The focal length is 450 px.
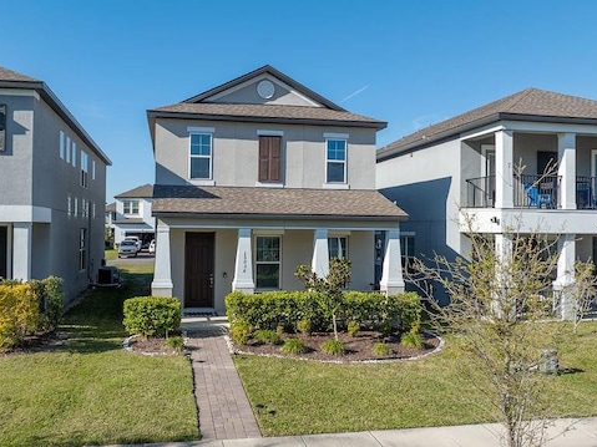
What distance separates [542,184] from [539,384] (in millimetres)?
13690

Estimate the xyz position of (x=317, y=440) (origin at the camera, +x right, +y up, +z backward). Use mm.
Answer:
(257, -3071, -6451)

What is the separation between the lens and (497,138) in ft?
49.9

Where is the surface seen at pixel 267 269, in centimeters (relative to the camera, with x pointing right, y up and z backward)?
(-107, -157, -1539)

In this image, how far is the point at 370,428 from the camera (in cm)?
687

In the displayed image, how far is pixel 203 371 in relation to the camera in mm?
9355

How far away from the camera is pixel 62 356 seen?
9.94 meters

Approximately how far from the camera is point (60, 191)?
50.8 feet

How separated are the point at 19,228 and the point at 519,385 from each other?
1249 cm

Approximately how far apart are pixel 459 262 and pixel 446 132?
475 inches

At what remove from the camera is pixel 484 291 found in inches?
194

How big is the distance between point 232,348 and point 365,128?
9088 millimetres

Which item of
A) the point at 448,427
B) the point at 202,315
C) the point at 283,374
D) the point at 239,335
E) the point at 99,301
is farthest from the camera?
the point at 99,301

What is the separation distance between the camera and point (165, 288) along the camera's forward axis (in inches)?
507

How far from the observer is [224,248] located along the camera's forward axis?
15.2 m

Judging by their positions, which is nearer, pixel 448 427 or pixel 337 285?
pixel 448 427

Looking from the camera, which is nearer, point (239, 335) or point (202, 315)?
point (239, 335)

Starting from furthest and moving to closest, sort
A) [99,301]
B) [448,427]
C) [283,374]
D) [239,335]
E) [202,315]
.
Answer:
1. [99,301]
2. [202,315]
3. [239,335]
4. [283,374]
5. [448,427]

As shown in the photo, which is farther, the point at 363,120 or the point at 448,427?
the point at 363,120

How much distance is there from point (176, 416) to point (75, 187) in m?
14.2

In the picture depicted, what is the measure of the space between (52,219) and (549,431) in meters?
13.9

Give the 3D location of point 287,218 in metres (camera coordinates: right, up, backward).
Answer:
(-0.36, 0.15, -13.89)

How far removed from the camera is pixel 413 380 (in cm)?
921
